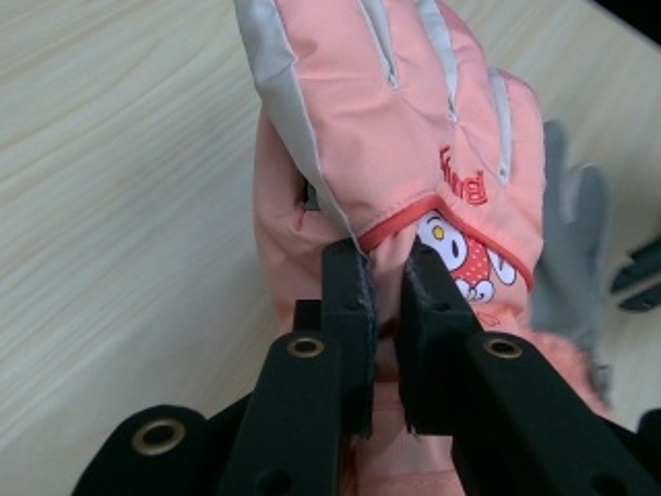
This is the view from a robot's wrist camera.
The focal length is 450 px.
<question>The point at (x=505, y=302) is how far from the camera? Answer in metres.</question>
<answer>0.119 metres.</answer>
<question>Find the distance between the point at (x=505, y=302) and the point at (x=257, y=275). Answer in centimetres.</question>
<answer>12.2 centimetres.</answer>
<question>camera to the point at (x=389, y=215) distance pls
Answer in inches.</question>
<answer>3.8 inches.</answer>
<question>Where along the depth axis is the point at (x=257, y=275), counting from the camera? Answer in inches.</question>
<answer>8.3 inches.</answer>
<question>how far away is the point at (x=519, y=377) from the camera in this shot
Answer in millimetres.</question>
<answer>64 millimetres.</answer>
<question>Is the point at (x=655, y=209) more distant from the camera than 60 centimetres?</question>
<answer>No.</answer>
